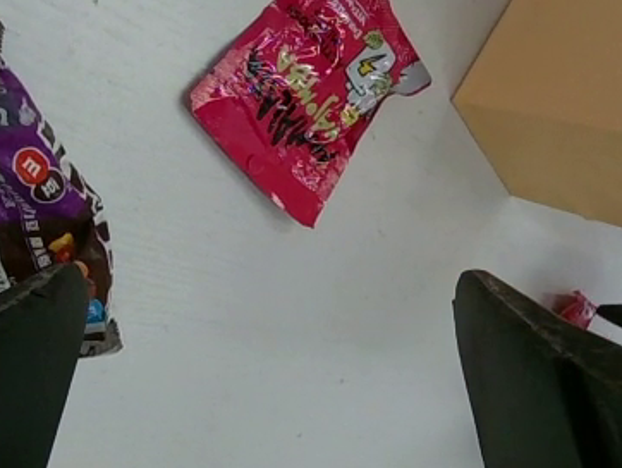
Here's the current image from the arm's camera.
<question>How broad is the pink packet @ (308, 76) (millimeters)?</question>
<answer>103 millimetres.</answer>
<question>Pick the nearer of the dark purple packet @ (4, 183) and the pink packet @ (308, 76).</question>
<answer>The dark purple packet.</answer>
